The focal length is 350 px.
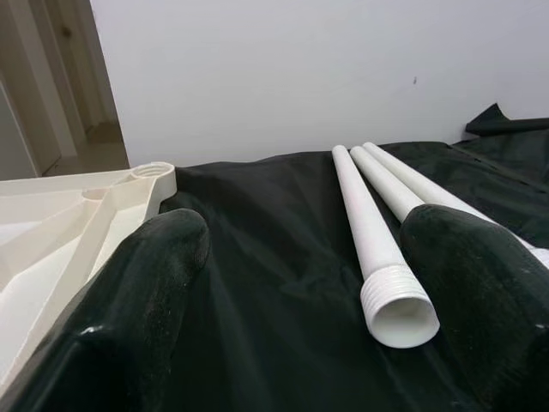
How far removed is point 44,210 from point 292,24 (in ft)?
1.426

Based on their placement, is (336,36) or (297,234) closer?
(297,234)

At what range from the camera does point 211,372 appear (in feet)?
0.717

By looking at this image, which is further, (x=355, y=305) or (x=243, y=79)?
(x=243, y=79)

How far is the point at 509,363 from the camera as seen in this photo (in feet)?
0.197

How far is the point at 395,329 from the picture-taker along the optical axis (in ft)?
0.765

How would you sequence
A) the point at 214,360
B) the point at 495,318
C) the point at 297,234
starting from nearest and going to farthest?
the point at 495,318, the point at 214,360, the point at 297,234

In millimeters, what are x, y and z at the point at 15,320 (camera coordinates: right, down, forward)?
(-199, 87, 262)

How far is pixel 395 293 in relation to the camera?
0.233 metres

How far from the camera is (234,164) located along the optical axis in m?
0.588

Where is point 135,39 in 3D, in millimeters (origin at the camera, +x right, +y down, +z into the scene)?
(-207, -239, 500)

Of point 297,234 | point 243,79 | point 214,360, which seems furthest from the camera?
point 243,79

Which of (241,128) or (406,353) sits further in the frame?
(241,128)

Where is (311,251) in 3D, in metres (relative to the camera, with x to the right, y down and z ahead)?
(0.033, 0.046, 0.349)

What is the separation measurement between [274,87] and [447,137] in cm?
37.0

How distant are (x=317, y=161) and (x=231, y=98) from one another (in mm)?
174

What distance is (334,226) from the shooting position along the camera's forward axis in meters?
0.388

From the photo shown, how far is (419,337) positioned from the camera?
0.232 meters

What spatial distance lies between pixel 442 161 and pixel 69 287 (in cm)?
57.9

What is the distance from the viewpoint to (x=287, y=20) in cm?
54.2

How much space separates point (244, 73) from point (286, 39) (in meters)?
0.085

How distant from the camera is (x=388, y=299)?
23.0 centimetres

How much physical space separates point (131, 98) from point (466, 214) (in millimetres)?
546
